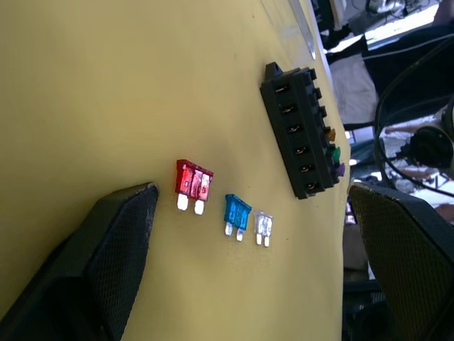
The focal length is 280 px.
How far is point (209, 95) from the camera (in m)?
0.134
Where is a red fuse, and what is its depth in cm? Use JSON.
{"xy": [194, 177], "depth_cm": 10.8}
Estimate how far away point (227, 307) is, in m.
0.114
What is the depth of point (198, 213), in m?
0.111
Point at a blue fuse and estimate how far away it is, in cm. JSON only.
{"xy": [237, 209], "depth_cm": 12.9}
